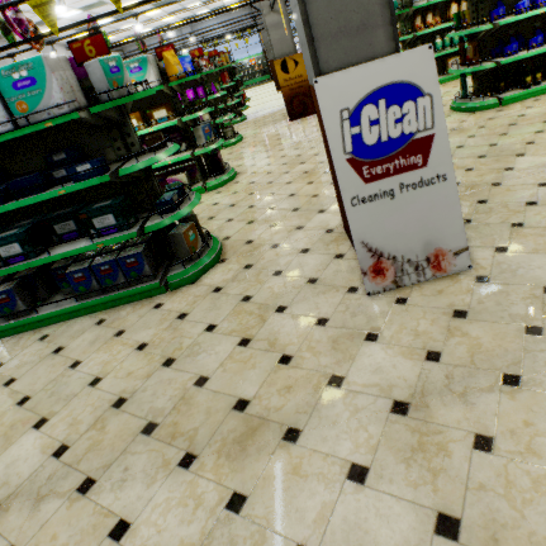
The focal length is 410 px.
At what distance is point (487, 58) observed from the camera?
6.45 meters

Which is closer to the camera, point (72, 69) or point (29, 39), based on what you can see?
point (72, 69)

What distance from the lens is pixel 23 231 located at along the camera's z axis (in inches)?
159

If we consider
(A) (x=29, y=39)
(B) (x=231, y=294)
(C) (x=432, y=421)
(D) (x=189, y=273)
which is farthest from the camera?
(A) (x=29, y=39)

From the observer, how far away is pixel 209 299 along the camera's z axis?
397 cm

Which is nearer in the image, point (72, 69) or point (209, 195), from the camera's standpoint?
point (72, 69)

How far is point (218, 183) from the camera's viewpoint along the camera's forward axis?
7317mm

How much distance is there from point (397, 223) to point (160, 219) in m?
2.36

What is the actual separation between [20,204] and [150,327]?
1.67m

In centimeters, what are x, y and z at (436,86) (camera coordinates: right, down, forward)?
(115, -132, 272)

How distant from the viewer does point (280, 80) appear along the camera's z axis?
435 inches

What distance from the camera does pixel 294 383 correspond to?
107 inches

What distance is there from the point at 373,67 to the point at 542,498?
2580mm

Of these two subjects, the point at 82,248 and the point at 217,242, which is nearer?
the point at 82,248

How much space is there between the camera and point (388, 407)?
92.1 inches

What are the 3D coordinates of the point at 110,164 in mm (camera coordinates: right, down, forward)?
(-1709, -1163, 4251)

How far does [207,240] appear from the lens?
4647mm

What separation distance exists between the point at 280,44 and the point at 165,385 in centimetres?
1090

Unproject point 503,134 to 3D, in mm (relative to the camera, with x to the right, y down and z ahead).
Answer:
(3277, -1967, 5516)

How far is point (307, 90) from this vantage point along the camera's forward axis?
1111 cm

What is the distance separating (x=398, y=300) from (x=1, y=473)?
2956 millimetres

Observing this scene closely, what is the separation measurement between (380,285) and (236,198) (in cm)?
385

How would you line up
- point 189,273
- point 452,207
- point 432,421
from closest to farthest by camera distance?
point 432,421 → point 452,207 → point 189,273
